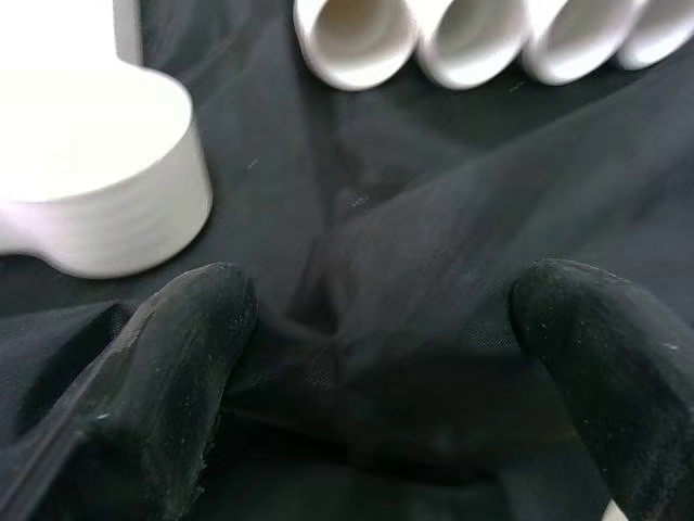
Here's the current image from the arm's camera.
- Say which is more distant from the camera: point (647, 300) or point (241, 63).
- point (241, 63)
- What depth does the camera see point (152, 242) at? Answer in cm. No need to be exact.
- 14 centimetres
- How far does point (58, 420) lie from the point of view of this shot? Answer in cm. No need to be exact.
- 5 centimetres
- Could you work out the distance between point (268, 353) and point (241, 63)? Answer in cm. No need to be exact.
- 16 centimetres
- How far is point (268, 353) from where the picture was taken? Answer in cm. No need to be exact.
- 11 centimetres
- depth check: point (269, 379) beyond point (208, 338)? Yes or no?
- yes
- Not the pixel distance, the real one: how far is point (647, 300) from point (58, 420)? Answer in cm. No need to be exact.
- 9 centimetres
